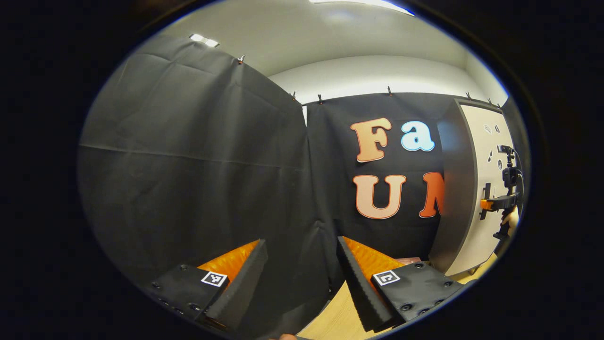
Q: Find the distance between the spot at 226,140 and the camera. Give it in millimetres. Just the number.
A: 498
Q: Checking: how far is the spot at 264,197 from my camera right now? Give it in millimetres. Just the number.
A: 654
Q: I want to know how far the spot at 390,216 is from the camera. Give it in millimetres. Just the number.
A: 810
Q: What's the z-distance of the spot at 314,80 from the camera? Give it in millimetres. Just the number.
A: 1710
